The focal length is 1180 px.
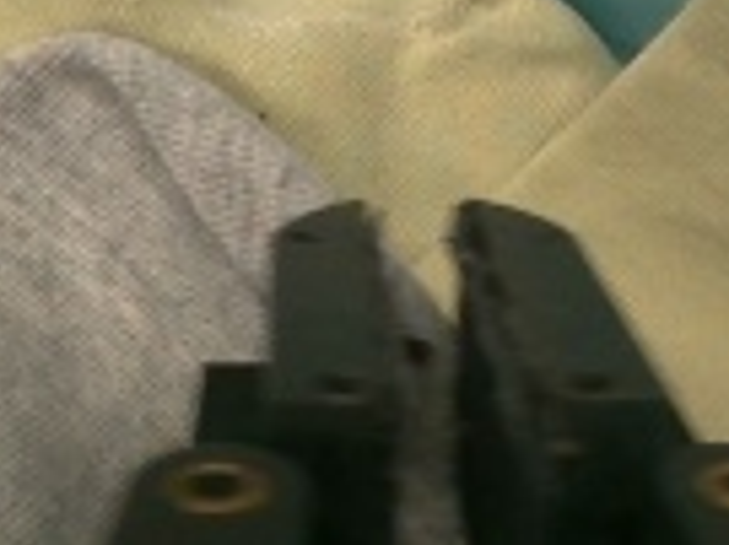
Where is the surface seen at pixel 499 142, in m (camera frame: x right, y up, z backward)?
(0.015, 0.014, -0.129)

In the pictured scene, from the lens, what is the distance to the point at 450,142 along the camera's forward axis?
128mm

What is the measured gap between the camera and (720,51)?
4.75 inches

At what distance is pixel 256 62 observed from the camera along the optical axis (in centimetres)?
12.3

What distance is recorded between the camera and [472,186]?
0.420ft

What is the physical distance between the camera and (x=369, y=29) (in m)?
0.128

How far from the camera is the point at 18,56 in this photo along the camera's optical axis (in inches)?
4.50

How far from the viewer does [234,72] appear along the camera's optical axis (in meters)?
0.122

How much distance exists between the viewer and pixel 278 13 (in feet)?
0.412

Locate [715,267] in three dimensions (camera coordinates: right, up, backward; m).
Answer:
(0.036, 0.001, -0.122)

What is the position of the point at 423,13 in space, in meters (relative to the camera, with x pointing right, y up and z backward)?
(0.007, 0.029, -0.131)

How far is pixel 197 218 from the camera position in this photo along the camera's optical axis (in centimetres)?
9.9
